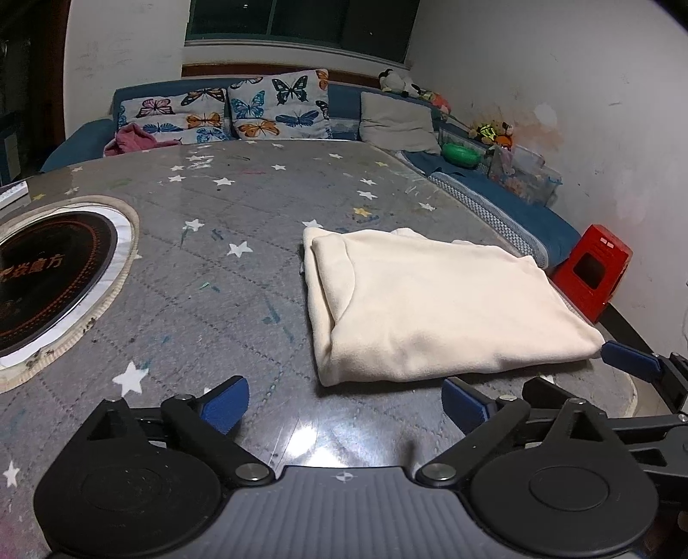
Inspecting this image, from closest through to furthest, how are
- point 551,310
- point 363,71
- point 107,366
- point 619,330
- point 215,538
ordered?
point 215,538 < point 107,366 < point 551,310 < point 619,330 < point 363,71

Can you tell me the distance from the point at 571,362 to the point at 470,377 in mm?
131

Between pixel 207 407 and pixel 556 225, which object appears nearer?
pixel 207 407

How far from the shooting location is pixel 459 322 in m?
0.21

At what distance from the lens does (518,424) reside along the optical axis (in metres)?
0.08

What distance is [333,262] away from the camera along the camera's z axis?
0.24 meters

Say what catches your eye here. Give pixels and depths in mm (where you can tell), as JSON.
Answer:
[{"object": "star-patterned table", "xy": [240, 207], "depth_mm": 333}, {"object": "cream garment", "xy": [434, 308], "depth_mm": 217}, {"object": "round black hob", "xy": [38, 274]}]

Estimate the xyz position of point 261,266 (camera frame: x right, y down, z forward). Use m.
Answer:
(-0.071, -0.030, 0.262)

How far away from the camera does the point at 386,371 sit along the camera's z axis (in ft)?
0.60

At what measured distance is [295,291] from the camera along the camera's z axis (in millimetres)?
247

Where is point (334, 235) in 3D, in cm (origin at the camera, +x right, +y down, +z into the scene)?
(-0.9, -5.7, 27.0)

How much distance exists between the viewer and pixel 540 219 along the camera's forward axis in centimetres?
148.0

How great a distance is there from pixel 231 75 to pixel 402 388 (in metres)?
2.21

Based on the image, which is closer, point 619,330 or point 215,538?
point 215,538

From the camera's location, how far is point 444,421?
184 mm

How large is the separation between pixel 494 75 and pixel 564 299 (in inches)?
92.56

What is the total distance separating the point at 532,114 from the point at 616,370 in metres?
2.14

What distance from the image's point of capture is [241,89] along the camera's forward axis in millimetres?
1407
